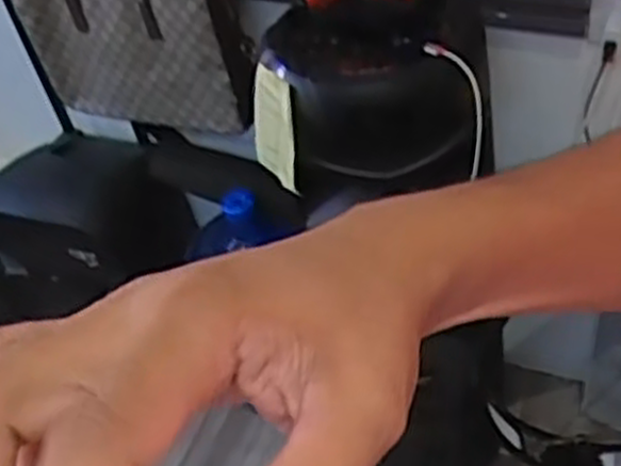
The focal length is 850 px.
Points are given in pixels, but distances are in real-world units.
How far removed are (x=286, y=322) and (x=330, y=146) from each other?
2.455 ft

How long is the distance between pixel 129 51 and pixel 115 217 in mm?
341

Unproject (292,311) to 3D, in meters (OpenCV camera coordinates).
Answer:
(-0.004, 0.021, 0.225)

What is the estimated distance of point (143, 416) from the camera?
194 mm

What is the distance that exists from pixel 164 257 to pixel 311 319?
133.5 centimetres

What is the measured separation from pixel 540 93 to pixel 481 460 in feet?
2.181

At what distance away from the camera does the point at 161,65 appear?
1.213 meters

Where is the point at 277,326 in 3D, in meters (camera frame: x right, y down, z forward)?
(-0.008, 0.024, 0.221)

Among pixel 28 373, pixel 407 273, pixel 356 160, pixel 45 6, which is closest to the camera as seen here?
pixel 28 373

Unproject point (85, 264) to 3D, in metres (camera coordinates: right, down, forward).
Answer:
(-0.365, 0.054, 1.472)

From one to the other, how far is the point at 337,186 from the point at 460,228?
72.1 centimetres

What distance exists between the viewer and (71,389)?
21.3 centimetres

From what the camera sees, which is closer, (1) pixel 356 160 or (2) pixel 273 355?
(2) pixel 273 355

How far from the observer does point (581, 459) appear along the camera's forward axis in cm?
132.3

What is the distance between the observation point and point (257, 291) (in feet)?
0.732

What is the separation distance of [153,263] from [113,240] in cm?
10.0

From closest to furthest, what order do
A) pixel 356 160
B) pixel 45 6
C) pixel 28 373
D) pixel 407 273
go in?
pixel 28 373, pixel 407 273, pixel 356 160, pixel 45 6

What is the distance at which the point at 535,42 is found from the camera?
1111 millimetres

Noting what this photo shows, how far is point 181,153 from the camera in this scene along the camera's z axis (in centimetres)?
147.5

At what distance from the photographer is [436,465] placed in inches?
58.52

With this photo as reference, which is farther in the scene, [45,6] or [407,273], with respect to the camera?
[45,6]

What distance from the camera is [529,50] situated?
113.2 centimetres
